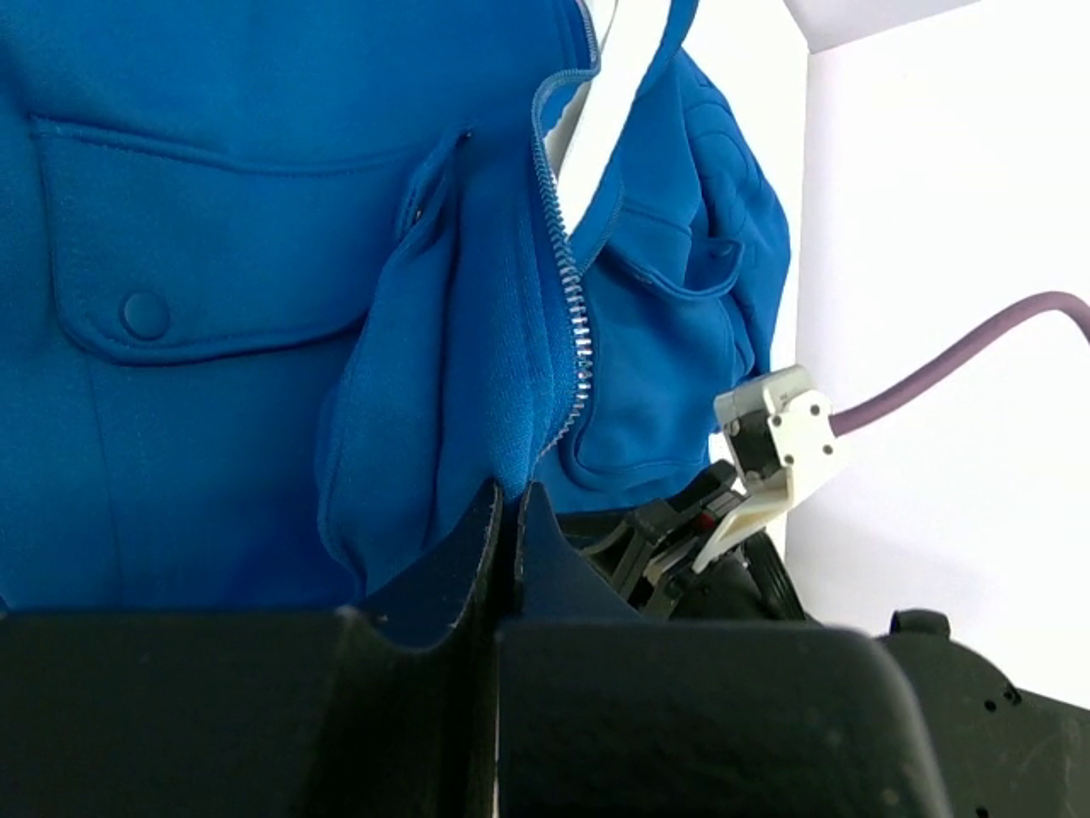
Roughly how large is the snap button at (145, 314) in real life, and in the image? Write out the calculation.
Actual span ≈ 1.4 cm
Edges: (145, 292), (145, 339)
Span in pixels = 339 - 292 = 47 px
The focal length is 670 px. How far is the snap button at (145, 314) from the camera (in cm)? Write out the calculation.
Distance from the camera = focal length · actual span / span in pixels = 670 · 1.4 / 47 = 20.0 cm
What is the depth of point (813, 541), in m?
0.775
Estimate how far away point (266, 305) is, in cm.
21.4
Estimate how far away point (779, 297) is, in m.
0.586
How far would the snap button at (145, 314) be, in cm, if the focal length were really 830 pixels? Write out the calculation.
Distance from the camera = focal length · actual span / span in pixels = 830 · 1.4 / 47 = 24.7 cm
